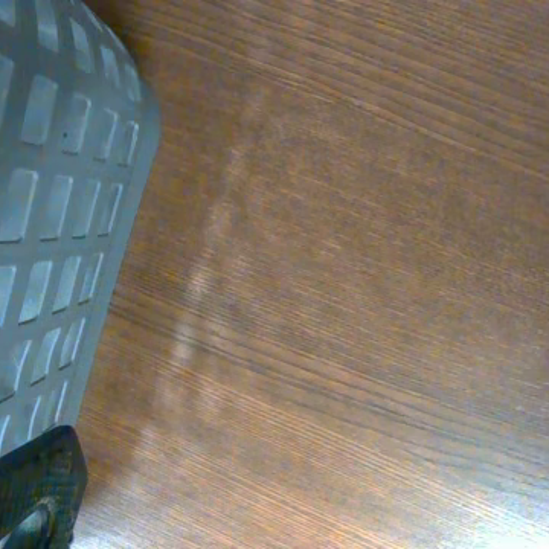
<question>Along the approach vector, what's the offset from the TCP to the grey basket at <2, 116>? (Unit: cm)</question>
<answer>9.4</answer>
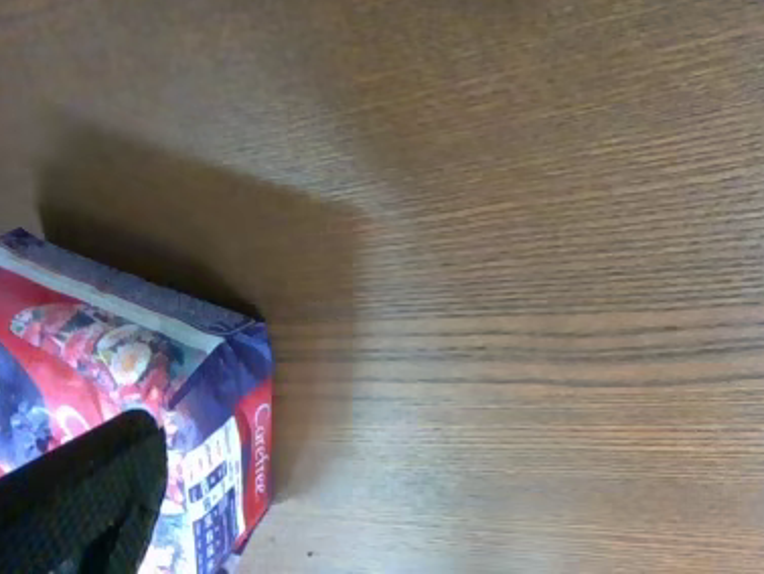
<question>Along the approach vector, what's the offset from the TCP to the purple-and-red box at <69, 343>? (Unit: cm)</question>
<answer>10.9</answer>
